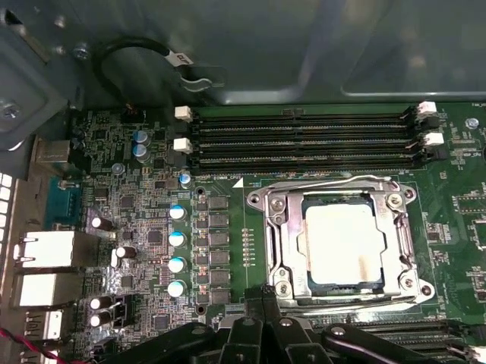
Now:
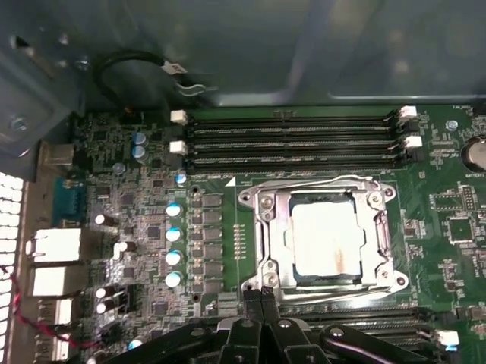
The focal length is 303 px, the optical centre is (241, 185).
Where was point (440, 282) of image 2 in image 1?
[469, 292]
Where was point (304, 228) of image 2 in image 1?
[318, 232]
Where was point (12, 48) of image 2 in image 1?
[2, 24]
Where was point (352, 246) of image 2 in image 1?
[372, 252]
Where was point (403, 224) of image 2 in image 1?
[426, 228]
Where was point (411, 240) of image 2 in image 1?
[436, 245]
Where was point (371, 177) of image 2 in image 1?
[389, 178]
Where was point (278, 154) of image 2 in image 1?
[289, 153]
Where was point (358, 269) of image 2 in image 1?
[379, 277]
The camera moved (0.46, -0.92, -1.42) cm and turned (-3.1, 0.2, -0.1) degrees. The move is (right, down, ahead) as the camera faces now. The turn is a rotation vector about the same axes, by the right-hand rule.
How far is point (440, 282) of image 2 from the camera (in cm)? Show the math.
Same point in image 1: (469, 292)
Lens distortion: small
With the camera's turn undone = (469, 292) rotated by (3.1, -0.2, 0.1) degrees = (463, 274)
Parallax in x = 463 - 440 = 23 px
Pixels from centre = 463 - 241 = 222 px
Depth = (focal length * move right - pixels from centre * move ahead) / parallax = (303 * 0.46 - 222 * (-1.42)) / 23 = (139.38 - (-315.24)) / 23 = 454.62 / 23 = 19.8 cm
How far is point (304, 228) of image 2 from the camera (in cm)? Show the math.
Same point in image 1: (318, 232)
Lens distortion: small
With the camera's turn undone = (318, 232) rotated by (3.1, -0.2, 0.1) degrees = (316, 215)
Parallax in y = 215 - 228 = -13 px
Pixels from centre = 215 - 185 = 30 px
Depth = (focal length * move down - pixels from centre * move ahead) / parallax = (303 * (-0.92) - 30 * (-1.42)) / (-13) = (-278.76 - (-42.6)) / (-13) = -236.16 / (-13) = 18.2 cm
